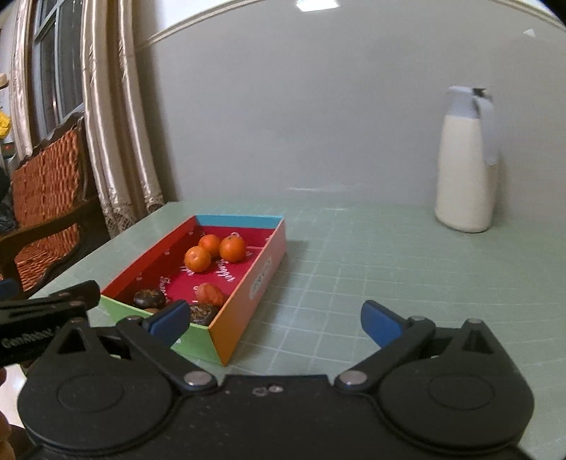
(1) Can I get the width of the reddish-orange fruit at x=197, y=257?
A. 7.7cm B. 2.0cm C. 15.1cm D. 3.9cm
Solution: D.
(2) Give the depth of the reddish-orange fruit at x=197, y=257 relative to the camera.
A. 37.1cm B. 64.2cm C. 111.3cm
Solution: A.
